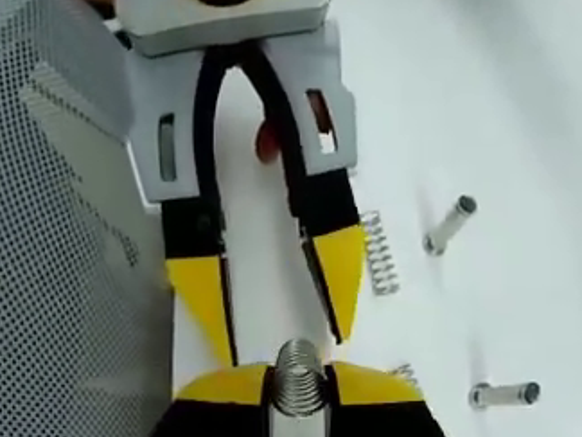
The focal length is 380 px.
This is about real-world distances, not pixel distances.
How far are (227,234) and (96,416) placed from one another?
0.147 m

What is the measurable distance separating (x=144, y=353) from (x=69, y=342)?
0.068 meters

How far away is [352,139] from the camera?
14.0 centimetres

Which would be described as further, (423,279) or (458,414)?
(423,279)

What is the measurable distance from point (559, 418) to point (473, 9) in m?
0.415

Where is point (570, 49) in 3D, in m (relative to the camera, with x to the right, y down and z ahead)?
(0.341, -0.200, 0.335)

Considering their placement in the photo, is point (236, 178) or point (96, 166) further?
point (236, 178)

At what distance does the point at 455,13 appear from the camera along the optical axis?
0.353 metres

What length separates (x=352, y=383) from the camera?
0.097 meters

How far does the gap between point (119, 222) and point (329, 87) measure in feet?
0.603

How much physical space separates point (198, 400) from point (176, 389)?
136 millimetres

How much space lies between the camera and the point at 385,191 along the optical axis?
253 mm

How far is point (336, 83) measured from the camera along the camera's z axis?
137 millimetres

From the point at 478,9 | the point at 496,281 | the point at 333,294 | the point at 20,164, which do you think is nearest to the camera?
the point at 333,294

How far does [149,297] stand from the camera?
0.270 m

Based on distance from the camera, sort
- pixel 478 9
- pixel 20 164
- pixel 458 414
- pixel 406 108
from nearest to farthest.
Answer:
pixel 20 164
pixel 458 414
pixel 406 108
pixel 478 9

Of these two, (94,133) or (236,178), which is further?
(236,178)

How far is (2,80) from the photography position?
5.69 inches

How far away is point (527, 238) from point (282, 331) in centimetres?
18.0

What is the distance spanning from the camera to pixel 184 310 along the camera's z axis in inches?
8.93

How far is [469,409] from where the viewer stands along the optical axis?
0.186m

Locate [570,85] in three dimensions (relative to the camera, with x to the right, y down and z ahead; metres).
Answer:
(0.298, -0.137, 0.306)

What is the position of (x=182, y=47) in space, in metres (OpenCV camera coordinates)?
(-0.039, -0.061, 0.123)
